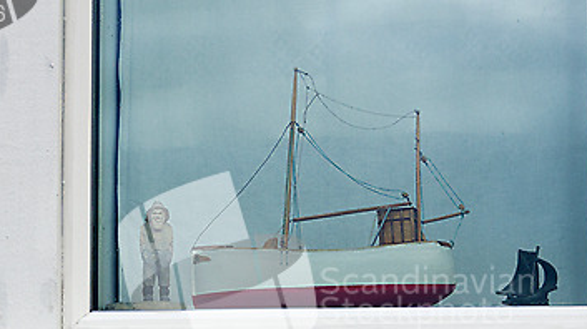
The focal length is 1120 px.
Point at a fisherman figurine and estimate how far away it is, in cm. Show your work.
Position in the image: (157, 251)
Edges: (157, 201), (160, 299)
Span in the image = √((160 - 157)² + (299 - 201)²) = 98 px
True span ≈ 14.0 cm
Distance = focal length · true span / span in the image = 1120 · 14.0 / 98 = 160.0 cm
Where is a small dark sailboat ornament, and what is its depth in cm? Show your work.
Position in the image: (529, 281)
Edges: (516, 304), (539, 246)
Span in the image = √((539 - 516)² + (304 - 246)²) = 62 px
True span ≈ 8.6 cm
Distance = focal length · true span / span in the image = 1120 · 8.6 / 62 = 155.4 cm
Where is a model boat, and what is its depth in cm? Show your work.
Position in the image: (331, 270)
Edges: (195, 273), (451, 243)
Span in the image = √((451 - 195)² + (273 - 243)²) = 258 px
True span ≈ 36.2 cm
Distance = focal length · true span / span in the image = 1120 · 36.2 / 258 = 157.1 cm
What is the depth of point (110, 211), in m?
1.582
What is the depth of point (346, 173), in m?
1.616
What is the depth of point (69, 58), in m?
1.521
